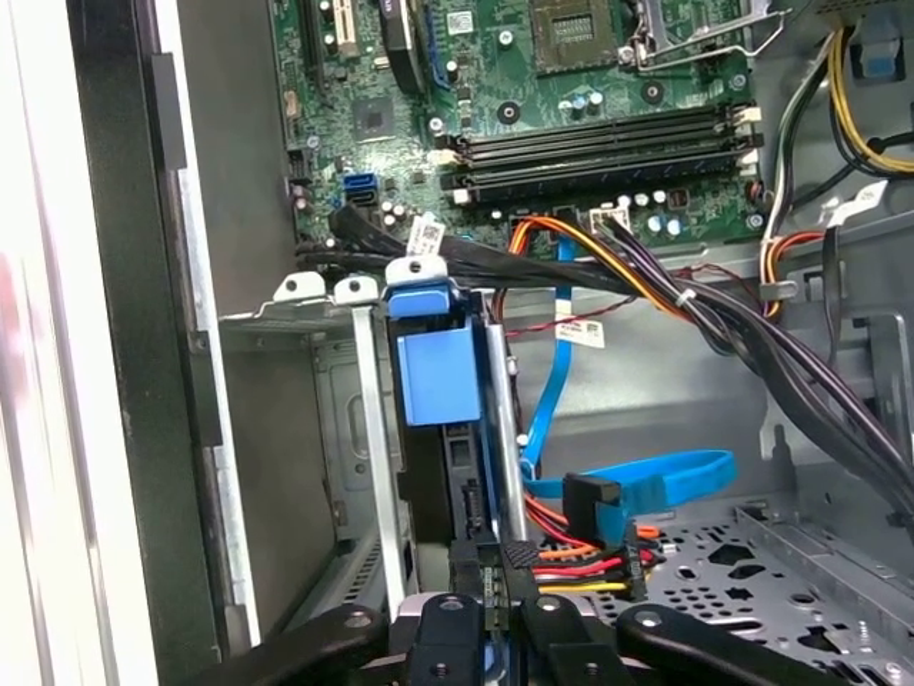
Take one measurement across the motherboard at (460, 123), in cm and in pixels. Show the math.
Real span ≈ 24.3 cm
Edge pixels: (284, 123), (756, 123)
Span in the image = 756 − 284 = 472 px
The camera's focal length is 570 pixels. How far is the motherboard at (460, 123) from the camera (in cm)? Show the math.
Depth = focal length × real span / span in the image = 570 × 24.3 / 472 = 29.3 cm
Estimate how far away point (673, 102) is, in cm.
29.4
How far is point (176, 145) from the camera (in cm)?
15.4
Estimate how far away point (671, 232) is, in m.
0.288
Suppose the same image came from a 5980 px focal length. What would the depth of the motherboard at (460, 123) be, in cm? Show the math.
Depth = focal length × real span / span in the image = 5980 × 24.3 / 472 = 307.9 cm
